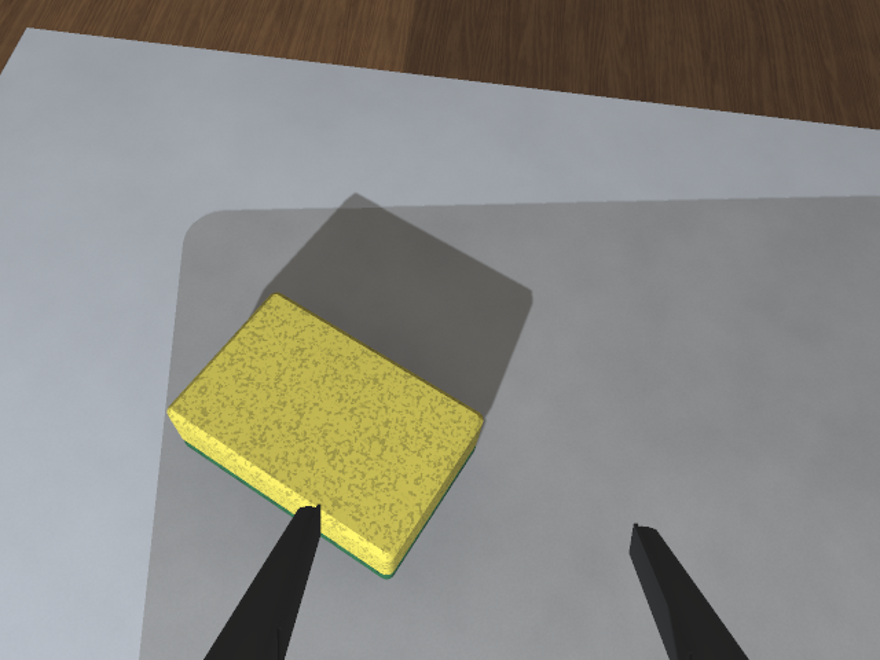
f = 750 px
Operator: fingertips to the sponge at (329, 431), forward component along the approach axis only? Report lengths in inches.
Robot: ~3.8in
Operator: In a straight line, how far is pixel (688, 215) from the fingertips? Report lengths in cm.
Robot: ~23.9cm
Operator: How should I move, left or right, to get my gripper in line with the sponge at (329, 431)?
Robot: left
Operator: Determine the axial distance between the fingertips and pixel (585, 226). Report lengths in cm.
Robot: ~20.5cm
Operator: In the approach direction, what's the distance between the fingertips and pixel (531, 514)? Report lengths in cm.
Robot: ~10.7cm
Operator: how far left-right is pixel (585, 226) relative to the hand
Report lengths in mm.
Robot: right 54mm
